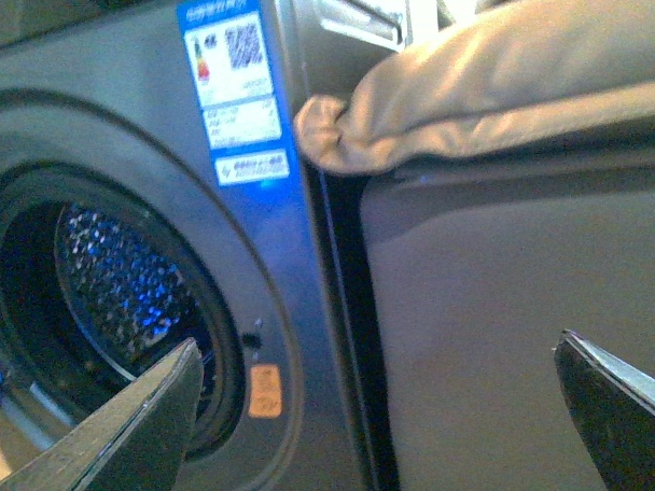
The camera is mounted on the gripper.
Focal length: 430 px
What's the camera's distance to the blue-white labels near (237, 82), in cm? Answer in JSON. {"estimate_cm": 30.3}
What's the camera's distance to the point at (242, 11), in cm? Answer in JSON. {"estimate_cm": 28.6}
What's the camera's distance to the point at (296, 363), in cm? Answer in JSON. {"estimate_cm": 38.7}
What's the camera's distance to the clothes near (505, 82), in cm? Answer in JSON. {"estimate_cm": 25.9}
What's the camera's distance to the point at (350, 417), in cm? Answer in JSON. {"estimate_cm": 40.1}
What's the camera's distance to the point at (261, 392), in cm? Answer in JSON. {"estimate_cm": 41.4}
